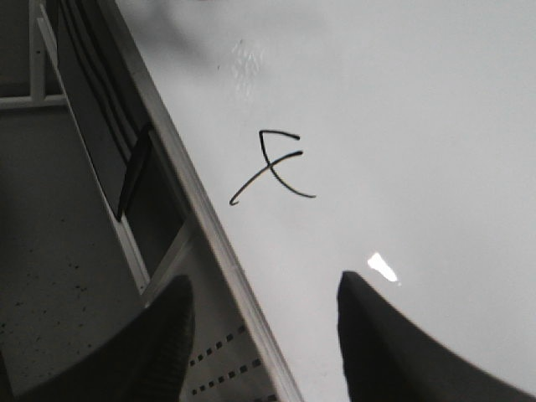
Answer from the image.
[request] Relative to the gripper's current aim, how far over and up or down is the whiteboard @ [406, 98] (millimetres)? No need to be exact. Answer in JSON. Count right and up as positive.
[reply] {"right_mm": 113, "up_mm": 25}
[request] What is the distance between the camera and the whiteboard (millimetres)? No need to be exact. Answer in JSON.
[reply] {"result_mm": 335}
